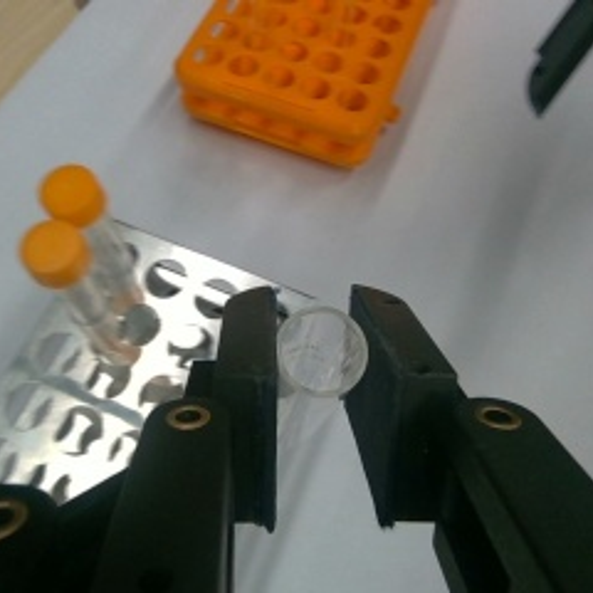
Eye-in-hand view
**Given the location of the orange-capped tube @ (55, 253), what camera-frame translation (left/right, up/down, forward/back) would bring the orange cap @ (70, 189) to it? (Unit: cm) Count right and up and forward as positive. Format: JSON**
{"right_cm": -0.2, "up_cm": -2.3, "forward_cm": -0.9}

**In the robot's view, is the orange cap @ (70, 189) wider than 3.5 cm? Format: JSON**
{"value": false}

